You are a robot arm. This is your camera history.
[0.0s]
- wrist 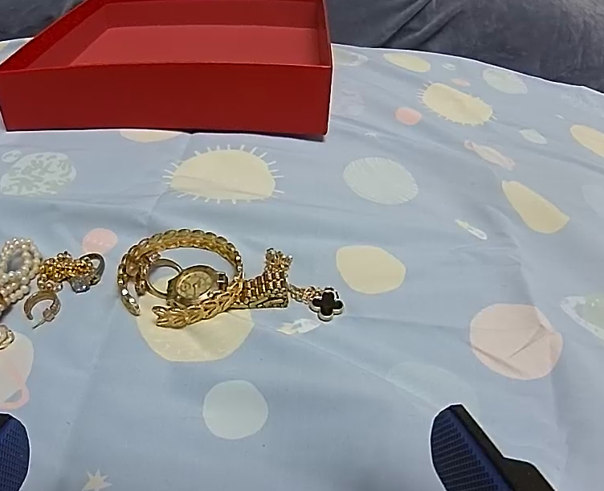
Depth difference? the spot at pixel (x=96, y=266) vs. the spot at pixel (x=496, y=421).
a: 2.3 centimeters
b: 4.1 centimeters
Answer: b
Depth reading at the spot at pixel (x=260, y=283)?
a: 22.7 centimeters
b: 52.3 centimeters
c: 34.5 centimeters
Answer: a
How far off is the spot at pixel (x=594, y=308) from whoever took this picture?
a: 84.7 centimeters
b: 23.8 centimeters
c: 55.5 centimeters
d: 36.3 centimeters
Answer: b
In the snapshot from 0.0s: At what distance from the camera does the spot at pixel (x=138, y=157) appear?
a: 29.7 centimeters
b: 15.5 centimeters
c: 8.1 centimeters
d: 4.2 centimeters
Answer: a
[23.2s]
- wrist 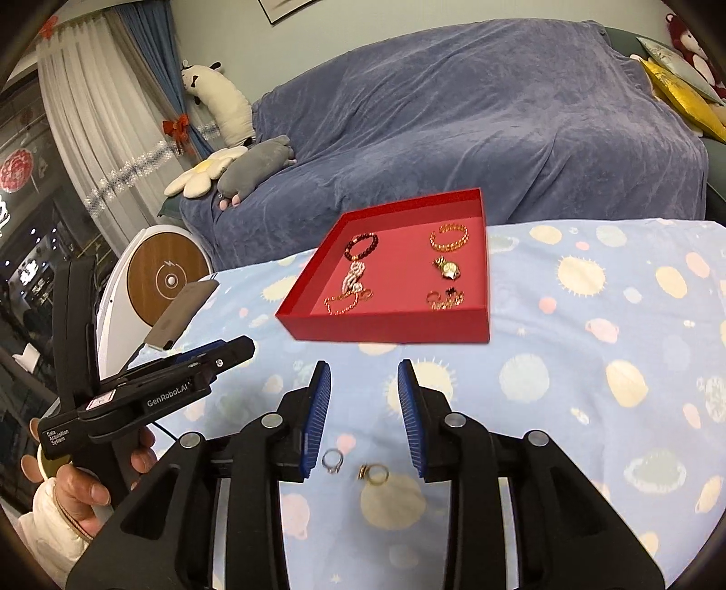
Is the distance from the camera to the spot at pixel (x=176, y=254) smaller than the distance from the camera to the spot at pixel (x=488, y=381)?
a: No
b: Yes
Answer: a
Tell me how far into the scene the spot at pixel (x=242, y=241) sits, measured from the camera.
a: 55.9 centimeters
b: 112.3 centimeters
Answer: b
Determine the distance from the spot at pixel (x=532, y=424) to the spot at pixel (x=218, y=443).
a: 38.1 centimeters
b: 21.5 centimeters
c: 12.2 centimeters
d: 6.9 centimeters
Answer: b
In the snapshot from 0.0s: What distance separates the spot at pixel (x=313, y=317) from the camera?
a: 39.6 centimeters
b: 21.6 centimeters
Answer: b
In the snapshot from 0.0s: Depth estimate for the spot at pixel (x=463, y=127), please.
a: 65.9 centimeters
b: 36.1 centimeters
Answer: b
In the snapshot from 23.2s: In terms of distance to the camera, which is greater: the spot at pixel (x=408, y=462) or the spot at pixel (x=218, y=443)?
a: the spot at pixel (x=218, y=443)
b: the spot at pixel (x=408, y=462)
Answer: b
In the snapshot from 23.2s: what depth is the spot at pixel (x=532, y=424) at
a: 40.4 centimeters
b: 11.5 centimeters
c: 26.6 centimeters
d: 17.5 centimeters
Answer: d
